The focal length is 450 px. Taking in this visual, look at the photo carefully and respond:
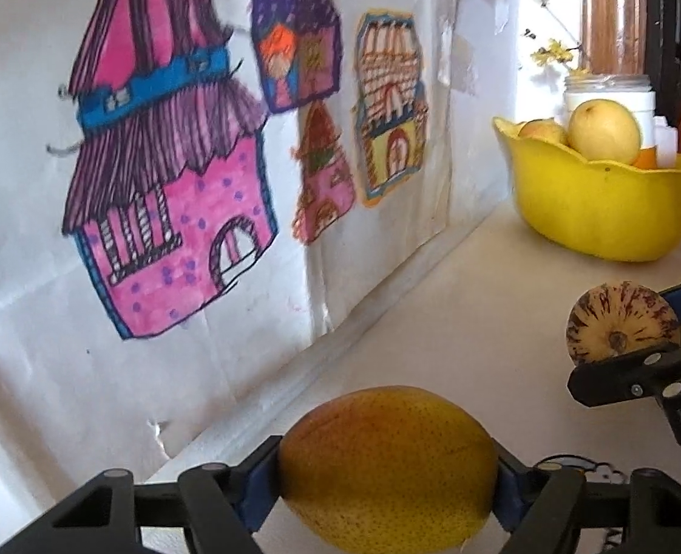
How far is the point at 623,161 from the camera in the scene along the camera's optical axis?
0.27 meters

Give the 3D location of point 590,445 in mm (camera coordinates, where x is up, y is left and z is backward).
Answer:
(-75, -115, -174)

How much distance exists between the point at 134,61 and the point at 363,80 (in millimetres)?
121

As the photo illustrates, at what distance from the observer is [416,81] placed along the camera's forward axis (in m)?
0.25

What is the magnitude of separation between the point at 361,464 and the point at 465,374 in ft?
0.45

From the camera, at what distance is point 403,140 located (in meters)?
0.25

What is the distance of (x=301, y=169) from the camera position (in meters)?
0.17

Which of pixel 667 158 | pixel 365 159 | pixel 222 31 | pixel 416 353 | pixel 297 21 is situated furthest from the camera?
pixel 667 158

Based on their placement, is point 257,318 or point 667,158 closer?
point 257,318

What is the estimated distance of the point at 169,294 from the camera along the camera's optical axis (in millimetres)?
138

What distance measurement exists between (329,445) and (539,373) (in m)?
0.16

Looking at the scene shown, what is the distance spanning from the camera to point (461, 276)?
1.056 feet

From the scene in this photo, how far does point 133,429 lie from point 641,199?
1.125 feet

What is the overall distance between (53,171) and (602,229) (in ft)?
1.15

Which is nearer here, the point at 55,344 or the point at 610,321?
the point at 55,344

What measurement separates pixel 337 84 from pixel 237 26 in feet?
0.21

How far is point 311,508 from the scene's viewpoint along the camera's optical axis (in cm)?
10.7

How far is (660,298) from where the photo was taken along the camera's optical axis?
0.15 m

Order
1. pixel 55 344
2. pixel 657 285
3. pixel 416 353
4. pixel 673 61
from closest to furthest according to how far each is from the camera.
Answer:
pixel 55 344
pixel 416 353
pixel 657 285
pixel 673 61

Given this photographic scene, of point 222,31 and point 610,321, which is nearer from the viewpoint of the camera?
point 222,31

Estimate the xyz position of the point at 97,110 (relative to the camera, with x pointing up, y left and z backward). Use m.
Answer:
(0.047, 0.067, -0.105)

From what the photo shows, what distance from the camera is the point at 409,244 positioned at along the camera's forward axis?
28.6 cm

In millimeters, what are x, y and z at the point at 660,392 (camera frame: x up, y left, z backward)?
(-35, -104, -116)
